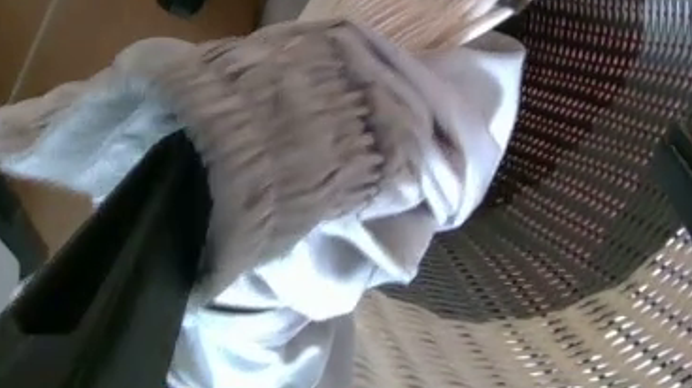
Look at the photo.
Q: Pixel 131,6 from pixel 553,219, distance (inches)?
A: roughly 16 in
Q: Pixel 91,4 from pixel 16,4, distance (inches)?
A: roughly 2 in
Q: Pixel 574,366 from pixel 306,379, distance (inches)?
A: roughly 10 in
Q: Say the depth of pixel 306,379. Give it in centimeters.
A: roughly 25 cm
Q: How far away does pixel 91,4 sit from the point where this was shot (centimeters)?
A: roughly 52 cm
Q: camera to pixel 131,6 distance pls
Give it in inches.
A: roughly 21 in
